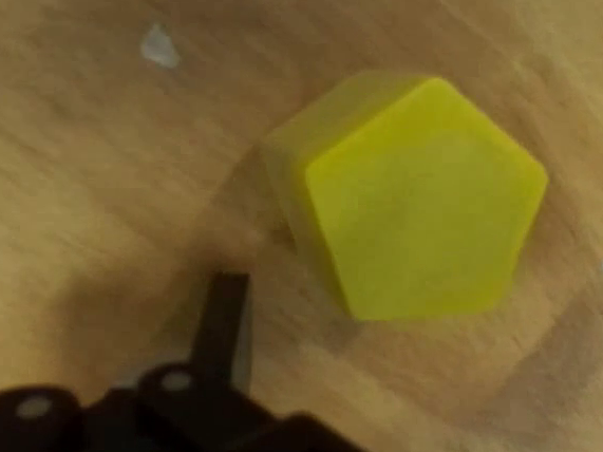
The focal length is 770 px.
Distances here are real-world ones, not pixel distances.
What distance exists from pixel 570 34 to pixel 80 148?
0.349 feet

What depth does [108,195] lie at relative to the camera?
6.14 inches

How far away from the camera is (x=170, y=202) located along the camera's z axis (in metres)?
0.158

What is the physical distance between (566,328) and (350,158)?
0.286 ft

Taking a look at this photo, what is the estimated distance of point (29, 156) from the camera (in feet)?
0.497

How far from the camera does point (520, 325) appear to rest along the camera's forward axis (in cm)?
18.0

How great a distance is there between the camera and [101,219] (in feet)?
0.513

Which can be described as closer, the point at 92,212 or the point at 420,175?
the point at 420,175

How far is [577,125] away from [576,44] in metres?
0.018

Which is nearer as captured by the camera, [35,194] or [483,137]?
[483,137]

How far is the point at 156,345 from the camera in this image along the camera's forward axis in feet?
0.538

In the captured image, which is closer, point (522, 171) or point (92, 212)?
point (522, 171)

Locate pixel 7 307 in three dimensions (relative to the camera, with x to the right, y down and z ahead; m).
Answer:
(-0.058, 0.016, 0.156)

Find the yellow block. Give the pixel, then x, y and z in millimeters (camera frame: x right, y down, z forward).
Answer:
[430,207], at (22, -3, 131)

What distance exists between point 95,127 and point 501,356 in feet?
0.342

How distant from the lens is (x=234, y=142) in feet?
0.521

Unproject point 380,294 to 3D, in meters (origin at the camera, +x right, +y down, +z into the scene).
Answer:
(0.014, 0.012, 0.133)

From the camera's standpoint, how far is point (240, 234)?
16.3 cm
